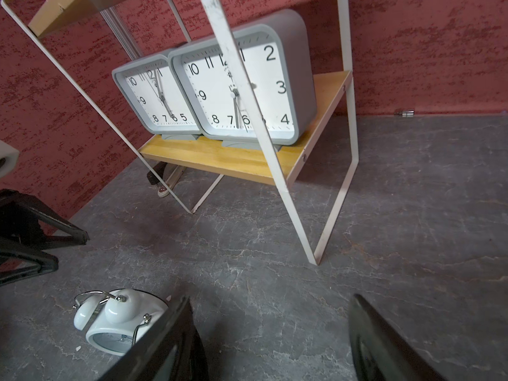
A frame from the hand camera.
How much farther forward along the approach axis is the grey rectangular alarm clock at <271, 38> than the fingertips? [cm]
13.9 cm
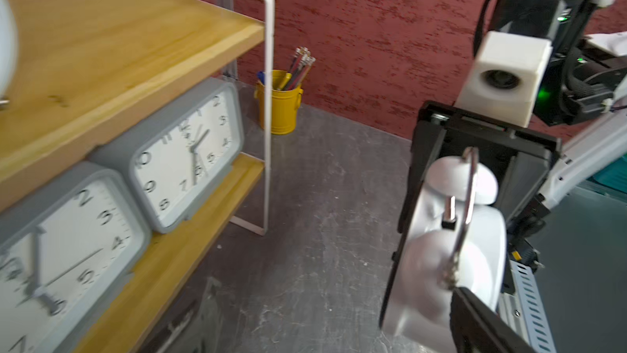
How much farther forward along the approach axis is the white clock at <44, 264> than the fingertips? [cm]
6.0 cm
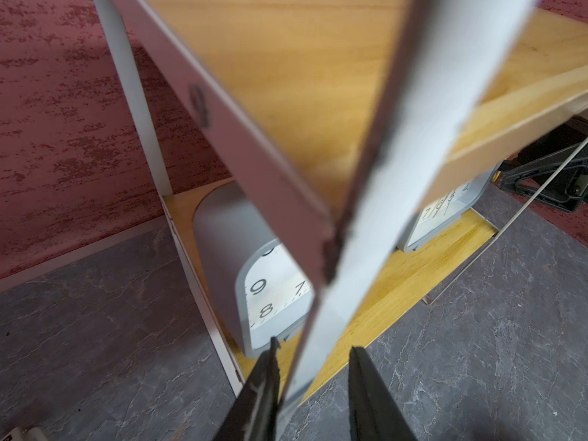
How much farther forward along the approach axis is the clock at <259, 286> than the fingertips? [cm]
4.4 cm
